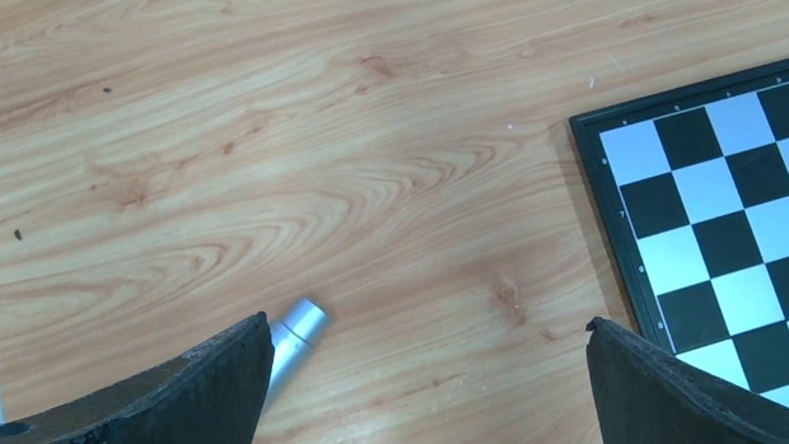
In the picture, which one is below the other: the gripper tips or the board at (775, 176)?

The gripper tips appear below the board at (775, 176) in the picture.

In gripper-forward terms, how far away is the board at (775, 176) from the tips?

178mm more.

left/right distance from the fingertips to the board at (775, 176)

I'd say 214mm to the right.

